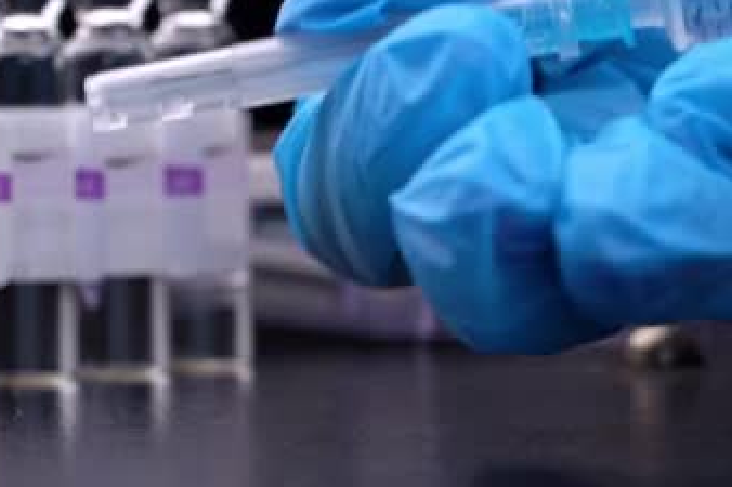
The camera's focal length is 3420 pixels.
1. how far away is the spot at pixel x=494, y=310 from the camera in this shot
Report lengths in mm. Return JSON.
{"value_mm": 349}
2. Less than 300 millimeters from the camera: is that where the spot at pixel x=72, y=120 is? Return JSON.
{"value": false}
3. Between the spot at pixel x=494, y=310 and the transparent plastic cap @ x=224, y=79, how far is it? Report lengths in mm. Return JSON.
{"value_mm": 41}
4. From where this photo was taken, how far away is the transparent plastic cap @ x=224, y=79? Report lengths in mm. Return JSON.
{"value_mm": 364}
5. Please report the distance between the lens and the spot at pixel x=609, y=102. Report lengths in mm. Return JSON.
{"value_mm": 376}
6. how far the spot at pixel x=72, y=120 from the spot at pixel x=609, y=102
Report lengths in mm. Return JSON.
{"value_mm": 145}
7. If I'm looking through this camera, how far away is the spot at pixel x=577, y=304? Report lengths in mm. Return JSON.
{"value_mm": 351}
